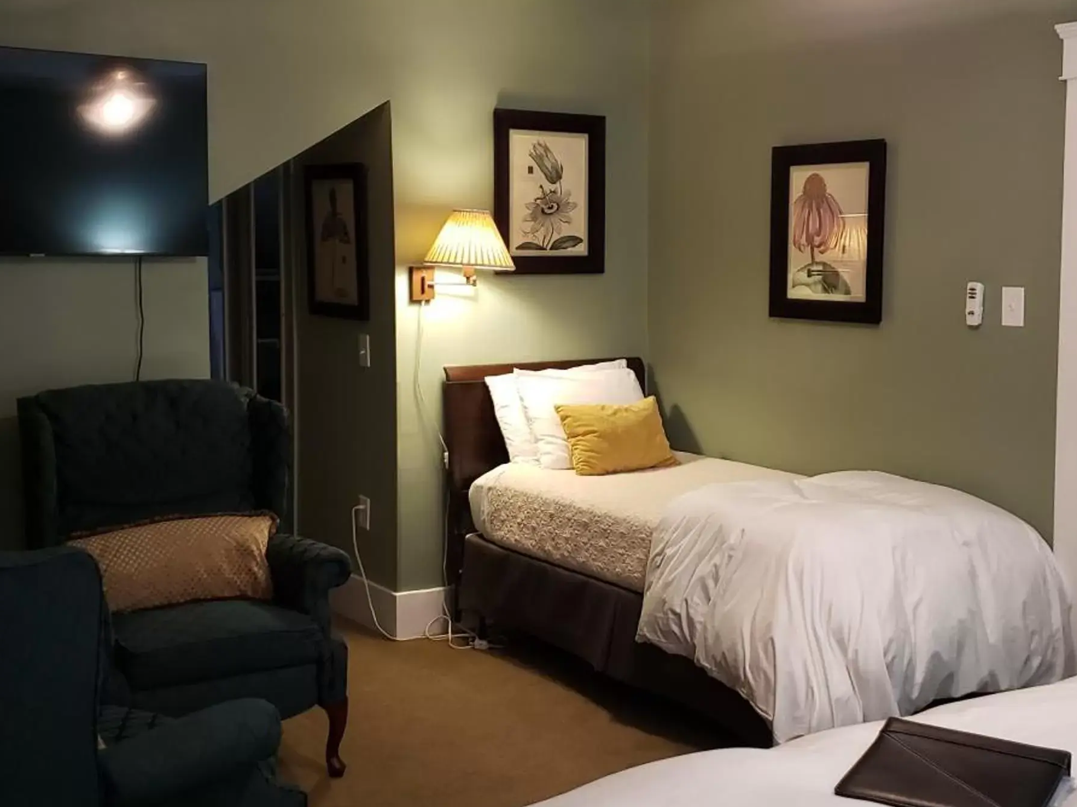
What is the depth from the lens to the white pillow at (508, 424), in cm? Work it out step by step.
Opposite edges: (500, 373), (524, 464)
True size across the line of sight ≈ 34.7 cm
Apparent size = √((524 − 500)² + (464 − 373)²) = 94 px
Focal length ≈ 1330 px
Depth = focal length × true size / apparent size = 1330 × 34.7 / 94 = 491.0 cm
